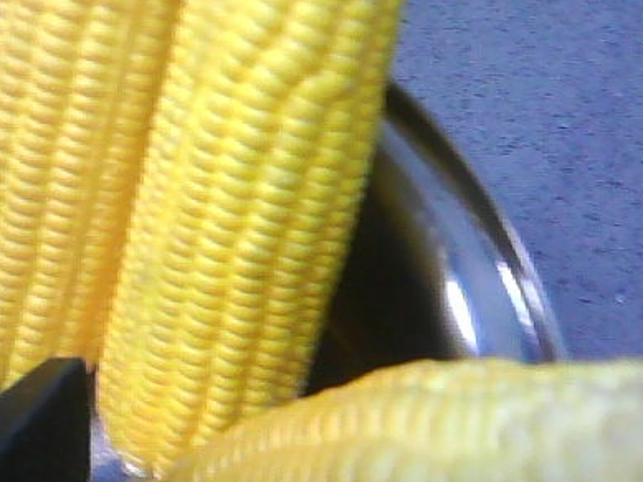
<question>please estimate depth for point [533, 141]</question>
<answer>38.5 cm.</answer>
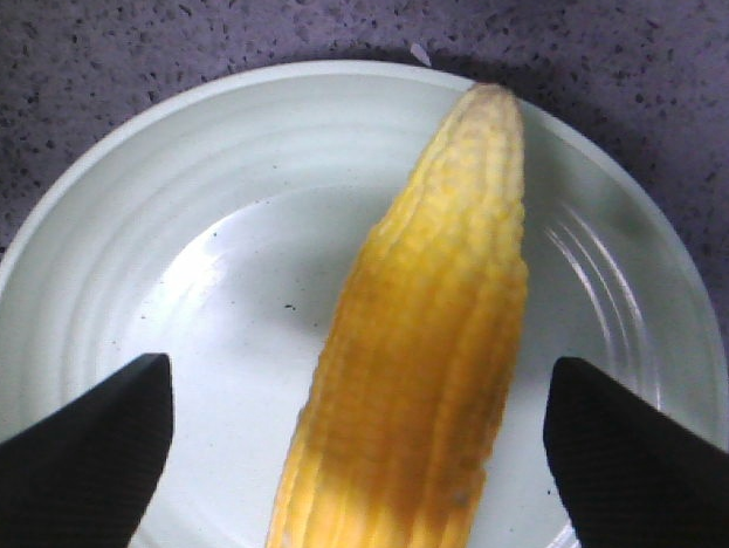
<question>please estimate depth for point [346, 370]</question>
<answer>12.1 cm.</answer>
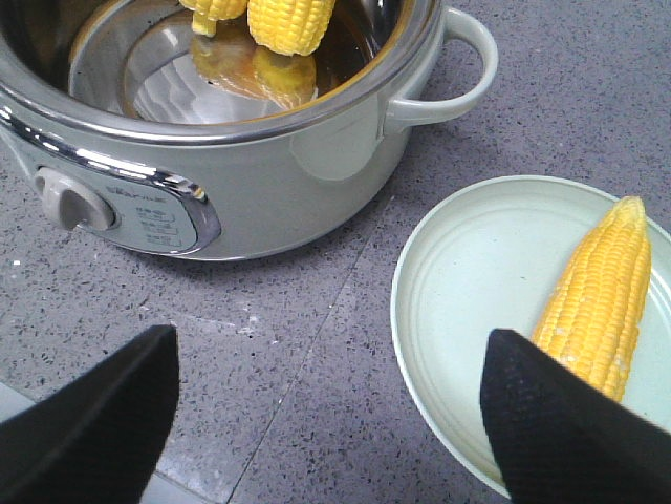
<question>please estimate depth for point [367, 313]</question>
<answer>32.3 cm.</answer>
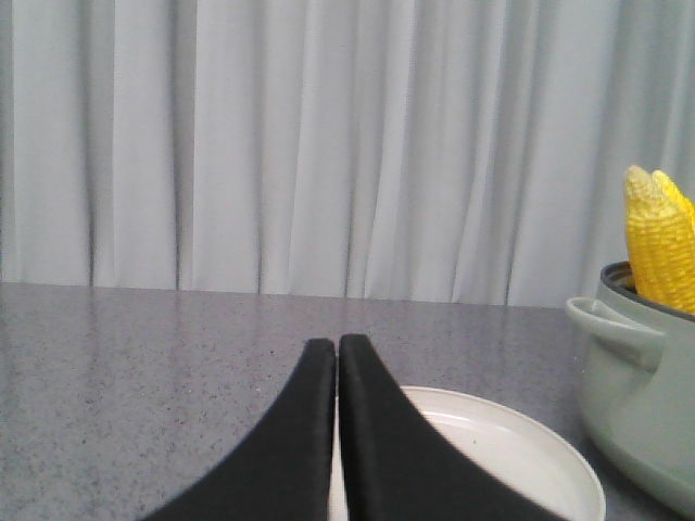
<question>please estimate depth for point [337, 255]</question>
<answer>79.3 cm.</answer>
